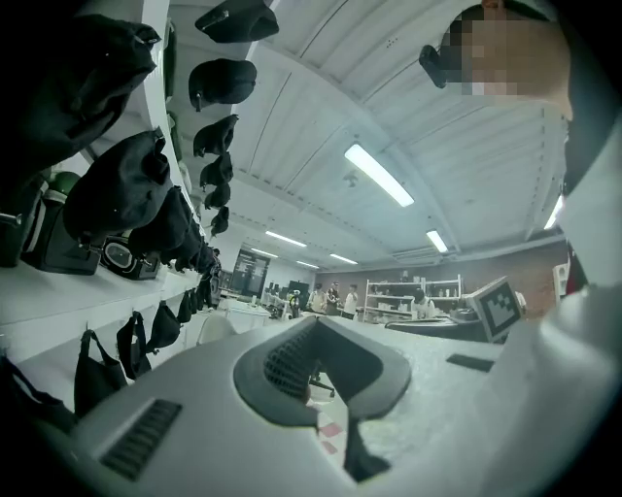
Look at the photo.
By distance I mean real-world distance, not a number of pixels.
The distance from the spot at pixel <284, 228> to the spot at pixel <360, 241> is 7.1 ft.
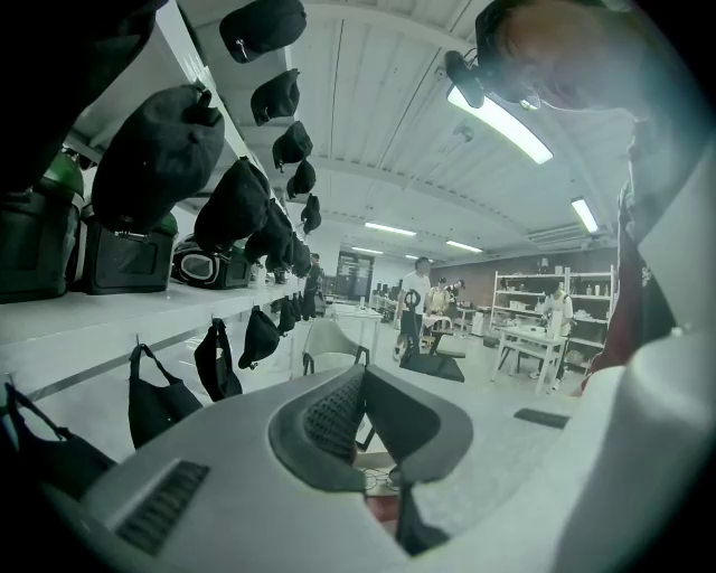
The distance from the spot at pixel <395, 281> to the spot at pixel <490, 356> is 9.6 ft.
